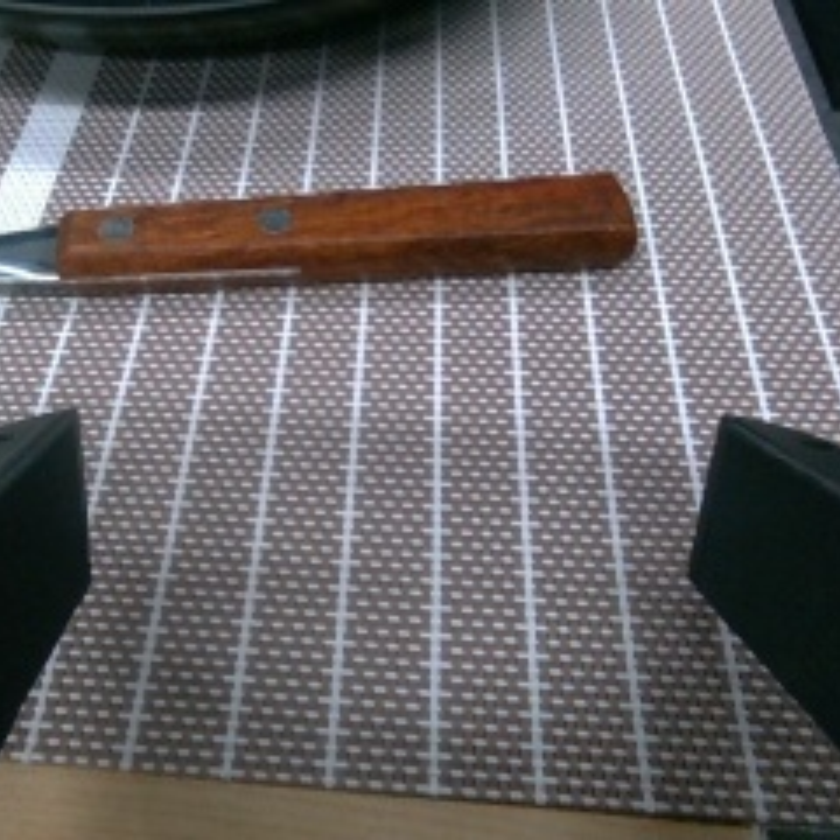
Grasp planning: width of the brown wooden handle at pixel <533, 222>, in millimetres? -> 14 millimetres
